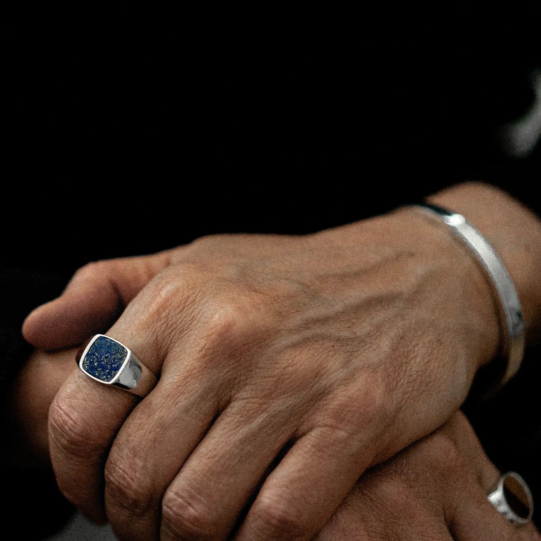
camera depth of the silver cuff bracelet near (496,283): 27.5cm.
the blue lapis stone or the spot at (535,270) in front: The blue lapis stone.
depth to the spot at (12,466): 28.8cm.
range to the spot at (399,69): 34.0cm.
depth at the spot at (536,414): 31.1cm.
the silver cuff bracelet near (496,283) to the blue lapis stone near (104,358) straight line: 12.5cm.
